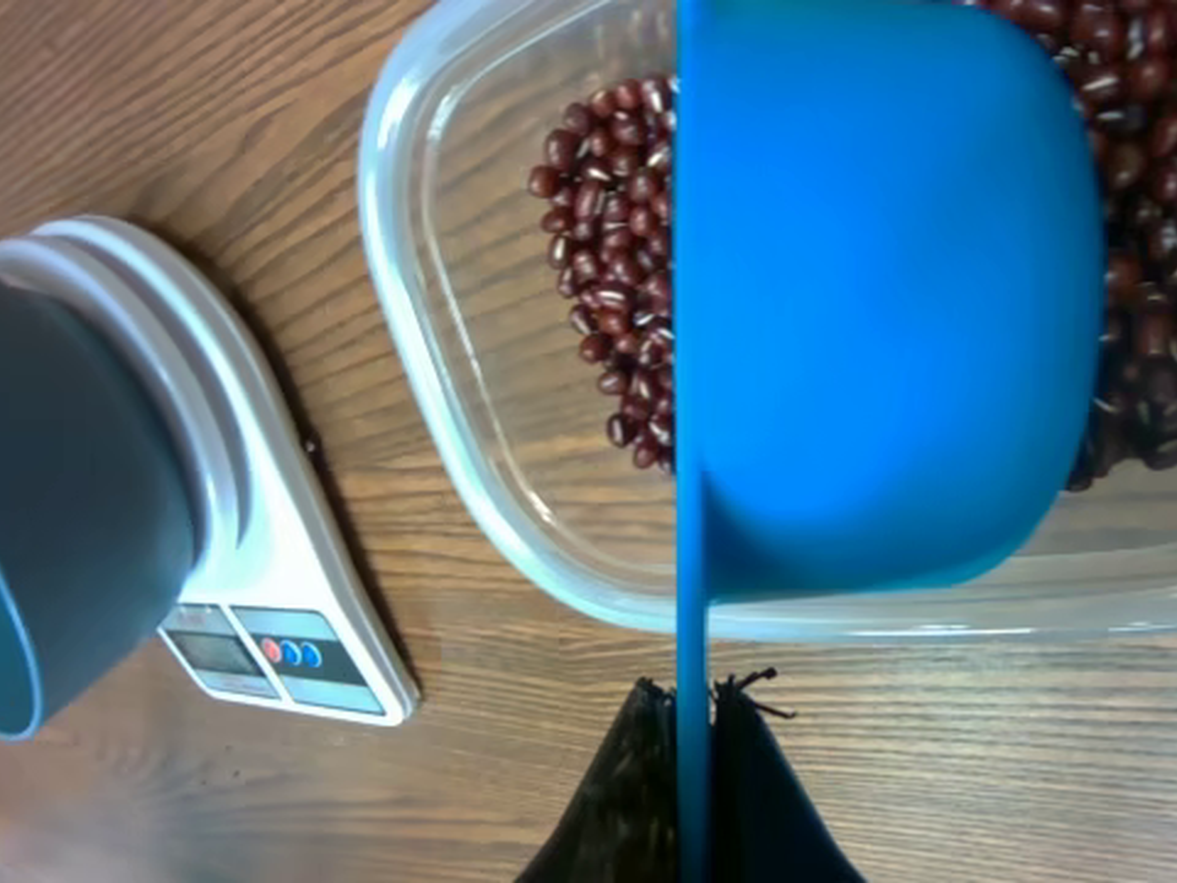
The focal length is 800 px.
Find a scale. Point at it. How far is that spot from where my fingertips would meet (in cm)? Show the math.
Where the fingertips would meet: at (707, 729), depth ~ 9.5 cm
Scale: at (278, 638), depth ~ 33.0 cm
Ahead = object depth - fingertip depth = 33.0 - 9.5 = 23.5 cm
Right of the fingertips ~ -18.0 cm
Down from the fingertips ~ 4.9 cm
Distance = sqrt(ahead**2 + right**2 + down**2) = sqrt(23.5**2 + (-18.0)**2 + 4.9**2) = 30.0 cm
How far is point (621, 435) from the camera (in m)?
0.181
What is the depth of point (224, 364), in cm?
27.3
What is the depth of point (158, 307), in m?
0.268
